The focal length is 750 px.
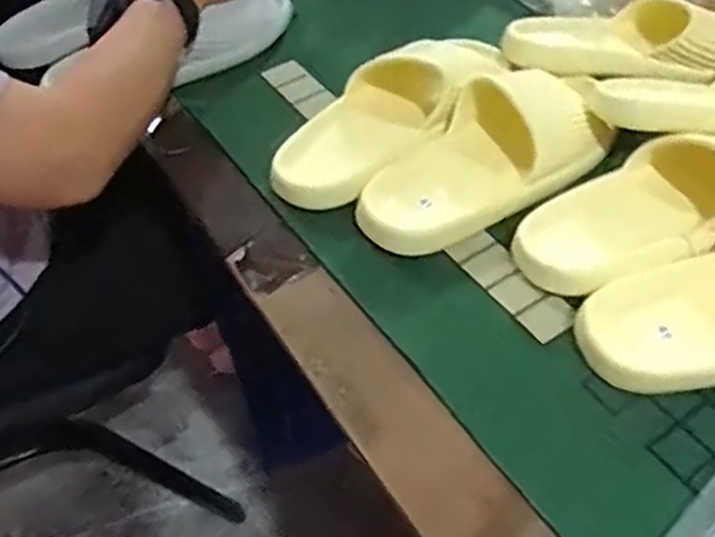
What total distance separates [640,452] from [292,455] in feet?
2.35

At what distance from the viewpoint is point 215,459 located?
3.723 feet

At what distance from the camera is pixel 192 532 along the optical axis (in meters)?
1.10

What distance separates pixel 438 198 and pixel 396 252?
5.6cm

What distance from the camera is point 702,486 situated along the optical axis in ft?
1.45

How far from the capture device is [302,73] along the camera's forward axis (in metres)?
0.74

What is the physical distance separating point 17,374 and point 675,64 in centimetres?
68.7

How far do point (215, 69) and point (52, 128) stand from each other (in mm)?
223

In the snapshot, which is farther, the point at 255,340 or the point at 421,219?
the point at 255,340

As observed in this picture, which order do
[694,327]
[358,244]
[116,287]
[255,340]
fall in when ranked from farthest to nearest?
1. [255,340]
2. [116,287]
3. [358,244]
4. [694,327]

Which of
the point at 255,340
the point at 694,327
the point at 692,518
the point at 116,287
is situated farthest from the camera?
the point at 255,340

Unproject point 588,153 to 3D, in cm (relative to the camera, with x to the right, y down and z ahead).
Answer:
(18.8, -9.4, 60.8)

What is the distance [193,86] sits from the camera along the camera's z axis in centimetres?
71.1

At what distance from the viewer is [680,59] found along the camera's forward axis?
2.117ft

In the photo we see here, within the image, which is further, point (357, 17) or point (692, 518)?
point (357, 17)

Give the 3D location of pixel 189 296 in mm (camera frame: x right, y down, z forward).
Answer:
(-181, 30, 804)

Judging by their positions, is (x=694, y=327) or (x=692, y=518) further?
(x=694, y=327)

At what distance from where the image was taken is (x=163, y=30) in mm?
628

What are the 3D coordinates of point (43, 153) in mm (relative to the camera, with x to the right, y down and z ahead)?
(-226, -83, 537)

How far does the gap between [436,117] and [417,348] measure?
0.21 metres

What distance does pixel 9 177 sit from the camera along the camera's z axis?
1.746 feet

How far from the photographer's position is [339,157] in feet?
2.02

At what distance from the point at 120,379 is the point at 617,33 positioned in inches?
24.83
